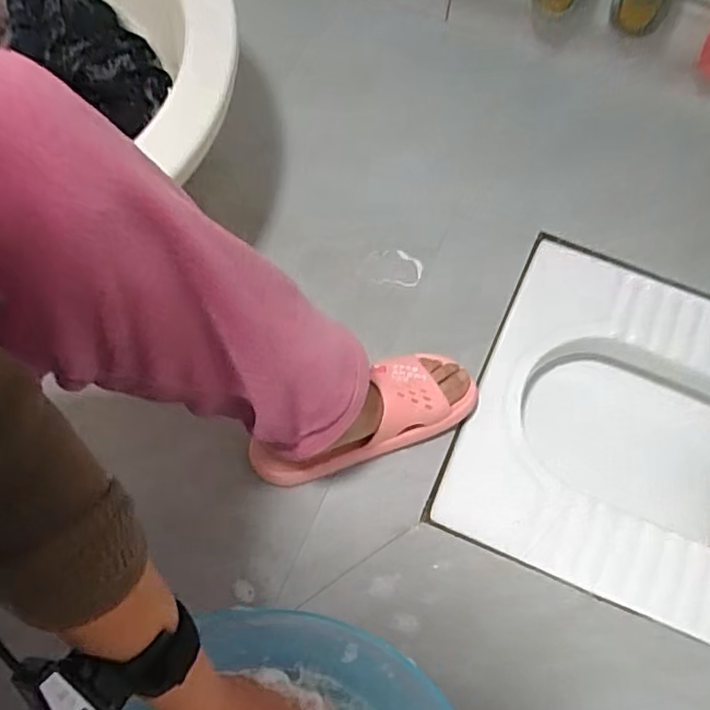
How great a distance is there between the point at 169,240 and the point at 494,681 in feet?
1.707

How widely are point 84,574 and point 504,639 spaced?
46.9 cm

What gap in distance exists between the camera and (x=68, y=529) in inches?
11.18

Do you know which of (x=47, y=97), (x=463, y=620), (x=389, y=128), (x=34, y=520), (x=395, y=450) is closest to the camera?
(x=34, y=520)

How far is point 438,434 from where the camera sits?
721mm

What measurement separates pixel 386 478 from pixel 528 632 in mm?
227

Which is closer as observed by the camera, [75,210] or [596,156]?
[75,210]

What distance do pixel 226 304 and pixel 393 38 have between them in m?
0.813

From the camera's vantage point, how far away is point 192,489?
2.212 feet

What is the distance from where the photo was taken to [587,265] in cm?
84.7

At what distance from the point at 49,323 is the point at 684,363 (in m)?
0.746

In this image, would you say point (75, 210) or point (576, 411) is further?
point (576, 411)

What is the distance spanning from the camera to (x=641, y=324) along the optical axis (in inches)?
31.76

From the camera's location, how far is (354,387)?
55.7cm

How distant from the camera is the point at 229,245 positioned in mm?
413

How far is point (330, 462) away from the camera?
0.679 metres

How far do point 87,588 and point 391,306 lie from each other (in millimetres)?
544

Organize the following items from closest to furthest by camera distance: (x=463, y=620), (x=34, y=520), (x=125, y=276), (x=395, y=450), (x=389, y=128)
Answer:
(x=34, y=520)
(x=125, y=276)
(x=463, y=620)
(x=395, y=450)
(x=389, y=128)

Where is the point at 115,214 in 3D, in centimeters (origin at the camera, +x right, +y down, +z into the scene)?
(-12.0, -6.8, 33.1)

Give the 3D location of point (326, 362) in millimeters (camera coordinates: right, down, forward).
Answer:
(-24, 9, 521)

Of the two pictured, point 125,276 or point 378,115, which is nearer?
point 125,276

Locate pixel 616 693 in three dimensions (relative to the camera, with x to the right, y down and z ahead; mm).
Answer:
(269, 346, 584)

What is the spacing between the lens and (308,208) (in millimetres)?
905
